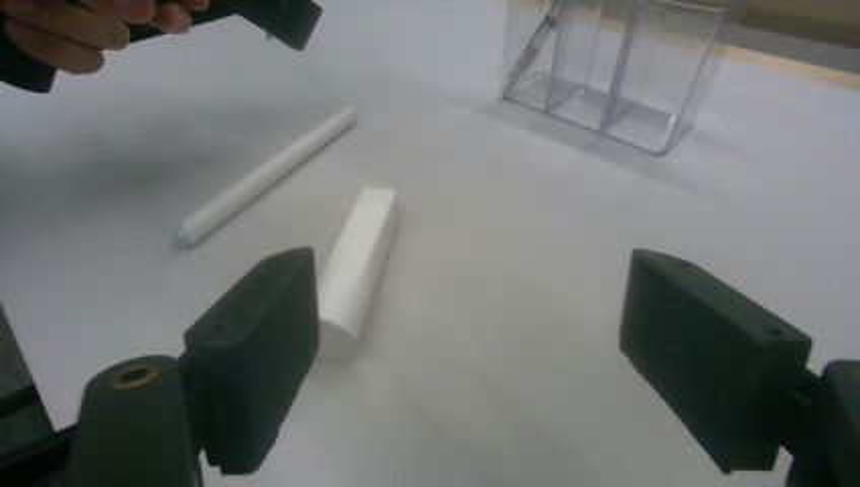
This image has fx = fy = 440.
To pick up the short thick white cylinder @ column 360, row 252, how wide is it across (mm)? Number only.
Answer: 22
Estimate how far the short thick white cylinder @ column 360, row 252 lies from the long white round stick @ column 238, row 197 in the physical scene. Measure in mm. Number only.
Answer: 95
